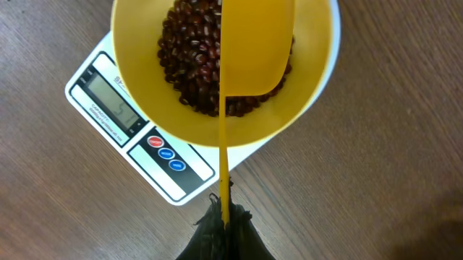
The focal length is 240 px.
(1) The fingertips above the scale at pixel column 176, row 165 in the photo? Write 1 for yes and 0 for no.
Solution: 0
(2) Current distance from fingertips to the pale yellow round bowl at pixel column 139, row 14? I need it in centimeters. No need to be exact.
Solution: around 13 cm
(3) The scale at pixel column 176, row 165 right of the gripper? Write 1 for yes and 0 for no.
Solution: 0
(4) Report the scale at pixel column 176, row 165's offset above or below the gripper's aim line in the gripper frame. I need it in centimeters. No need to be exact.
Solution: 5 cm down
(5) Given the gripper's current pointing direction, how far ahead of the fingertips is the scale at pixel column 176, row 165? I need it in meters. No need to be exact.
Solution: around 0.11 m
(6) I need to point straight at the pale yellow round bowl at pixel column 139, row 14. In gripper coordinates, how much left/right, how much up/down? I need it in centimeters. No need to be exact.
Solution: 6 cm to the left, then 8 cm up
